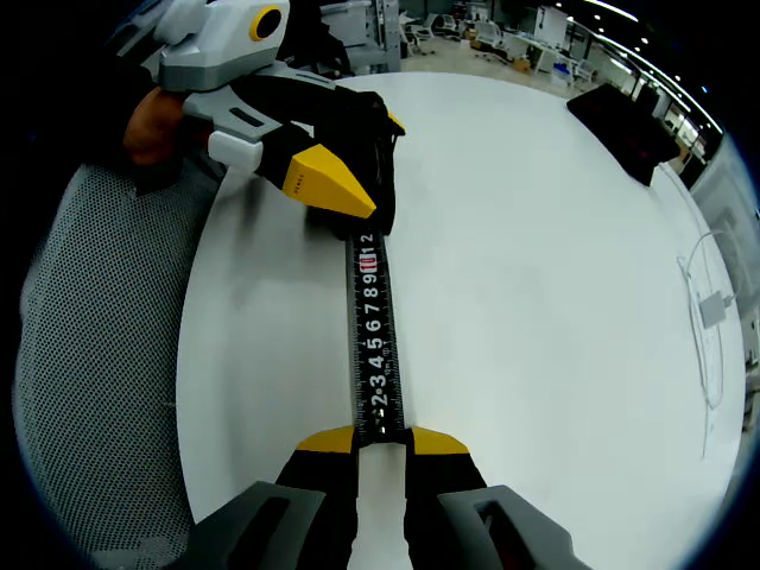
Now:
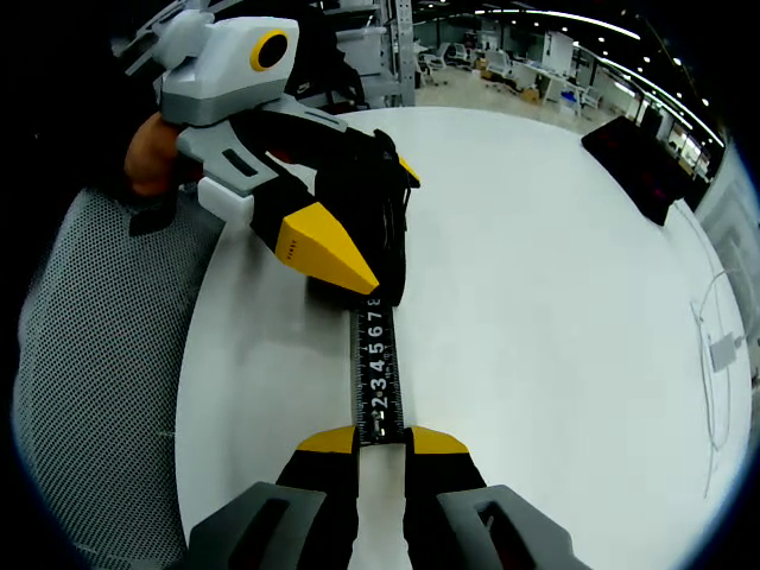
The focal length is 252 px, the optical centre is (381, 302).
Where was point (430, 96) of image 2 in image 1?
[417, 66]
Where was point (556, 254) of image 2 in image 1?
[540, 200]
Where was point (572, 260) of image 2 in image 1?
[556, 206]
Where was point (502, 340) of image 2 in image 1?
[491, 270]
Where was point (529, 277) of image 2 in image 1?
[513, 217]
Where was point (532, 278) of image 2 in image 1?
[517, 218]
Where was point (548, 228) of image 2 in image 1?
[531, 177]
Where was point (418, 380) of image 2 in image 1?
[413, 306]
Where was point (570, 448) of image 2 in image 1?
[565, 378]
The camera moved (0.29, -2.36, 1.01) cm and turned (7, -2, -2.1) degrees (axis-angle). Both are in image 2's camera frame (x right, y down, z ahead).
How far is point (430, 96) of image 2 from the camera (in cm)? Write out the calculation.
Same point in image 1: (417, 66)
Lens distortion: too large to triangulate
Depth ≈ 200.9 cm
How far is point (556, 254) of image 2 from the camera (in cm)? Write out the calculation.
Same point in image 1: (540, 200)
Lens distortion: too large to triangulate
Depth ≈ 17.3 cm
